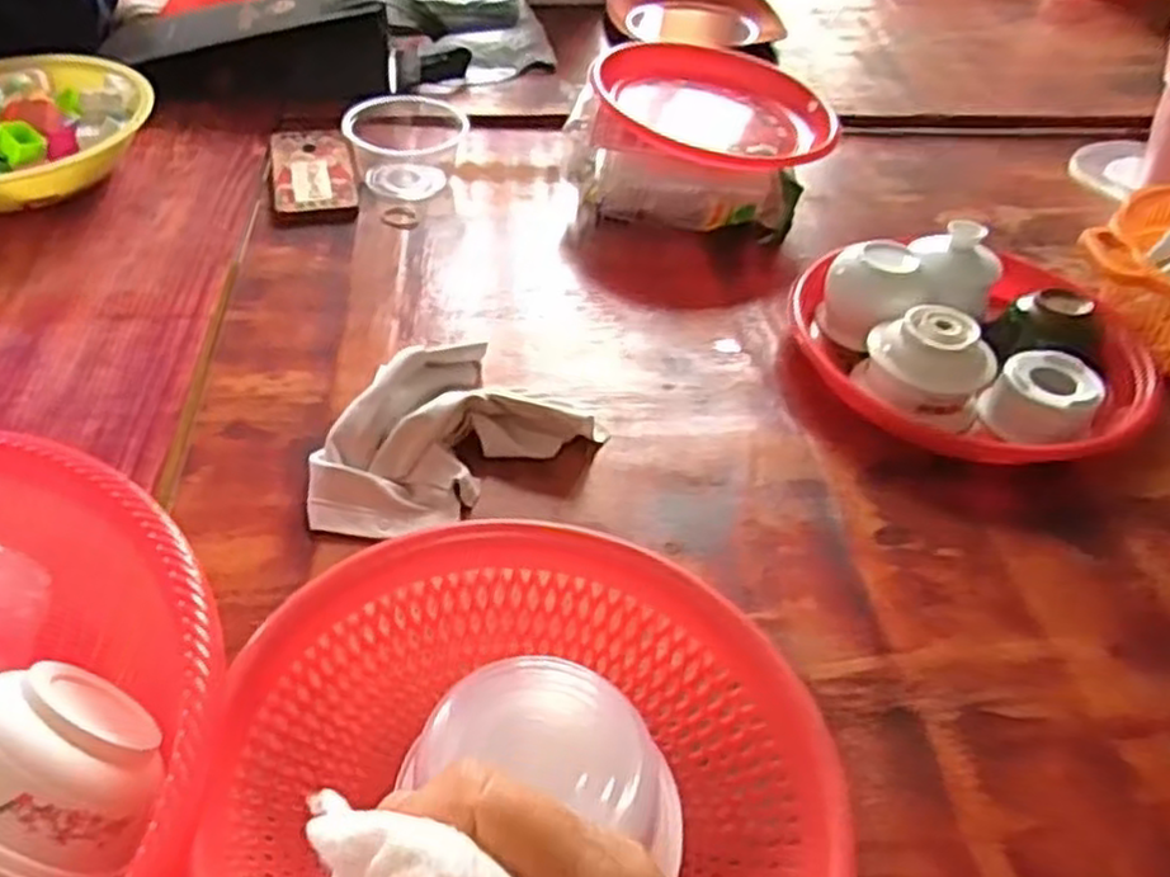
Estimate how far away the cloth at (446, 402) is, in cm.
60.8
